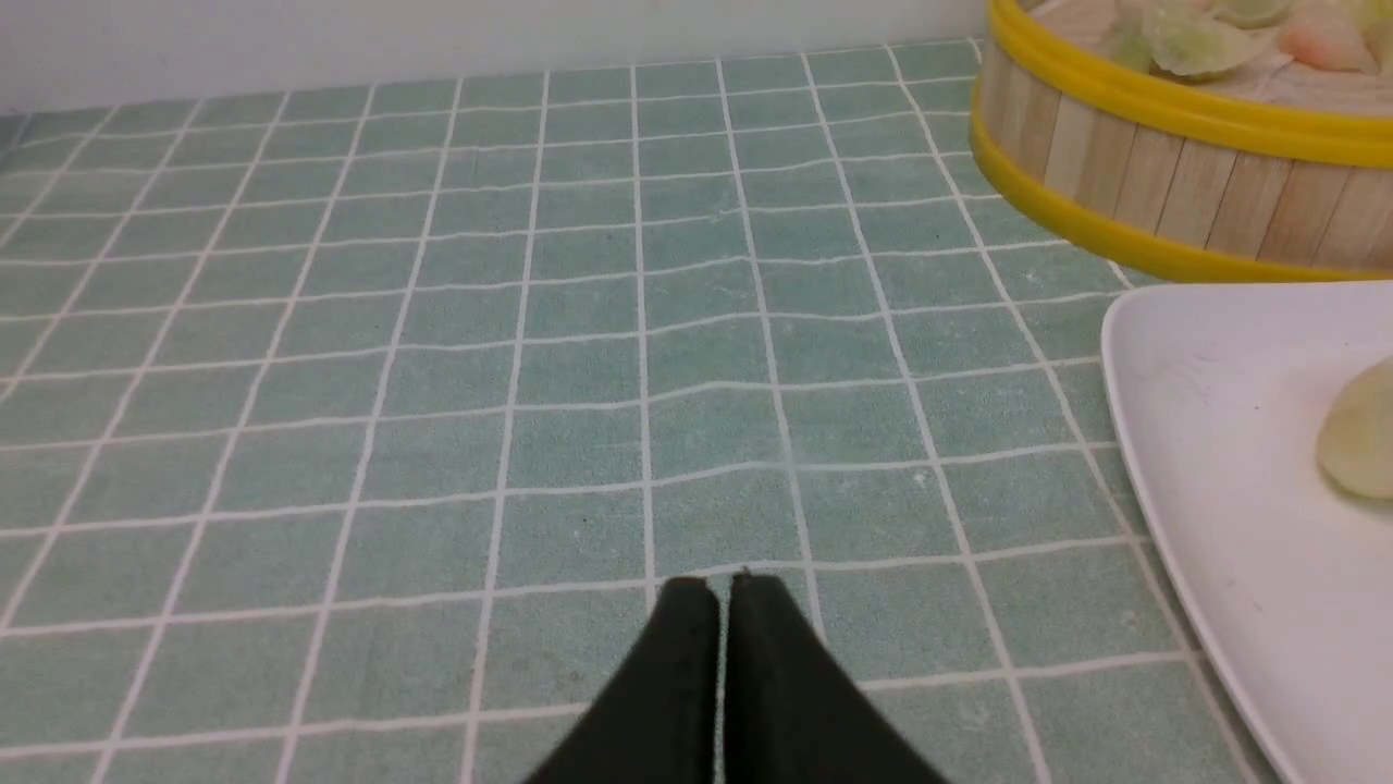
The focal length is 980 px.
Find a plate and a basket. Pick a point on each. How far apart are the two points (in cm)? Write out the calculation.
Plate: at (1231, 357), depth ≈ 33.6 cm
Basket: at (1206, 186), depth ≈ 36.0 cm
Gap across the image ≈ 6.4 cm
Depth gap = 36.0 − 33.6 = 2.4 cm
Total distance = √(gap across the image² + depth gap²) = √(6.4² + 2.4²) = 6.8 cm
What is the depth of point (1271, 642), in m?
0.259
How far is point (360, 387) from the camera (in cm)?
35.8
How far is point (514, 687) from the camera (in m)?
0.264
